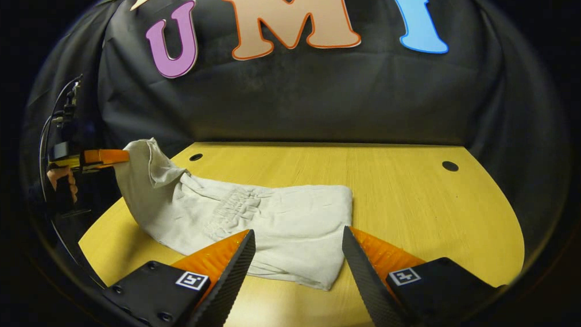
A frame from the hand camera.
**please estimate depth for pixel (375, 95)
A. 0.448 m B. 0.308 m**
A.

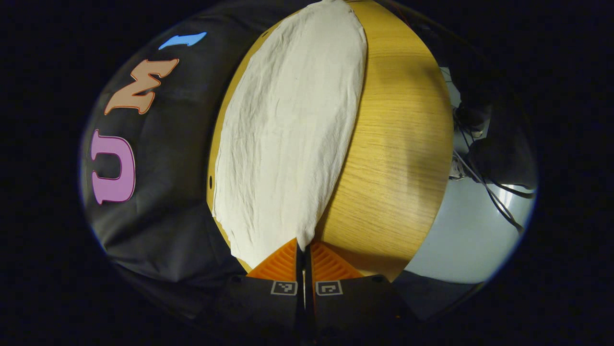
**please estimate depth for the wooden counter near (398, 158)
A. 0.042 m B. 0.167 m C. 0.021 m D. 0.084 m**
D.

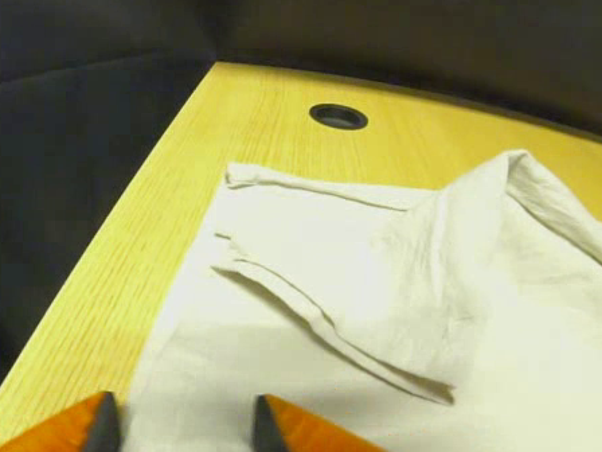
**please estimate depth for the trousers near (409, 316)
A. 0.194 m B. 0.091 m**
A.

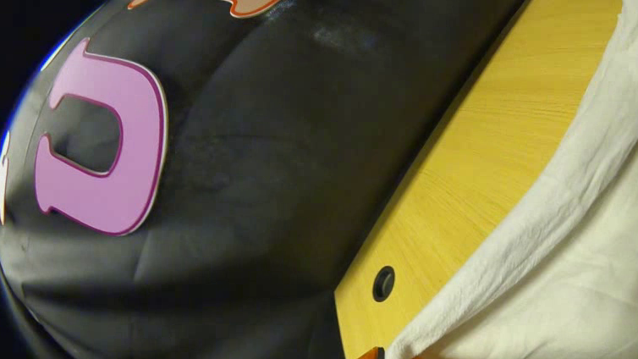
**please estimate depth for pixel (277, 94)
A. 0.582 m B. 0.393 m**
B.

